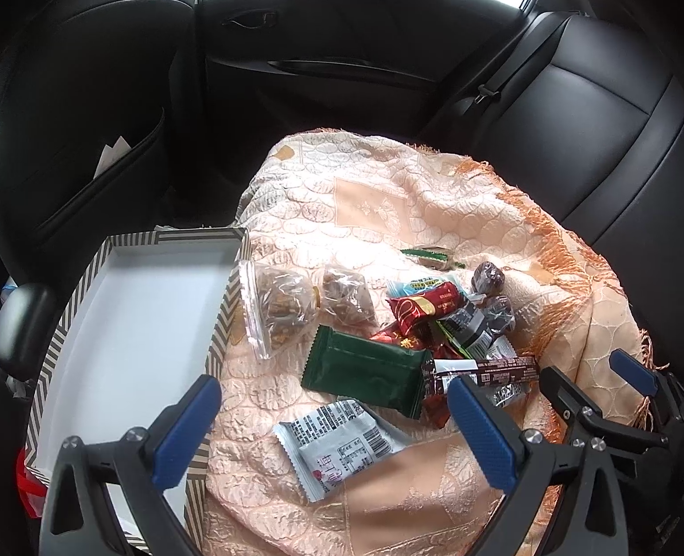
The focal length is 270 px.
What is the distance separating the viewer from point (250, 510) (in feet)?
0.43

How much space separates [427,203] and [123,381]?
1.540 feet

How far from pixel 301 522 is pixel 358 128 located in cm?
75.6

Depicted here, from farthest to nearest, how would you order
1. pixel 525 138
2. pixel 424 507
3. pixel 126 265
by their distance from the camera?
1. pixel 525 138
2. pixel 126 265
3. pixel 424 507

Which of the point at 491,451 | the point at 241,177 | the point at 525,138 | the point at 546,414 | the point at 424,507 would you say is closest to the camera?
the point at 491,451

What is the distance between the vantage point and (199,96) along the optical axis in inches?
20.35

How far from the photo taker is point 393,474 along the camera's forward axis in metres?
0.16

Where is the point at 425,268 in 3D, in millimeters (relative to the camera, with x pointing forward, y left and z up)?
(320, -102, 12)

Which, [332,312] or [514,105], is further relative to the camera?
[514,105]

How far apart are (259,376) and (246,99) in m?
0.66

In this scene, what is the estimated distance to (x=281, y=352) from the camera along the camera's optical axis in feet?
0.72

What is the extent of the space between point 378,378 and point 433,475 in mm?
94

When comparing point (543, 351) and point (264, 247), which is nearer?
point (543, 351)

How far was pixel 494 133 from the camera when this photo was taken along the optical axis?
18.42 inches

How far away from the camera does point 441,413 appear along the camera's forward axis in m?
0.17

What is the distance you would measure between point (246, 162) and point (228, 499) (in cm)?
76.8

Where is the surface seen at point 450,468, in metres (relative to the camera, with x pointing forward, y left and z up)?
(0.166, -0.089, -0.150)

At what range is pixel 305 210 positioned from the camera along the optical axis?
1.196 feet

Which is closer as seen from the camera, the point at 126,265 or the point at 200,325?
the point at 200,325

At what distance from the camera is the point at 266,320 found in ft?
0.69

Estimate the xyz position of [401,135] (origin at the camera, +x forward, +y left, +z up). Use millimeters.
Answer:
(651, -160, 387)

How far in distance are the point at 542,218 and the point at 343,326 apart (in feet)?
0.95

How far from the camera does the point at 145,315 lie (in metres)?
0.24
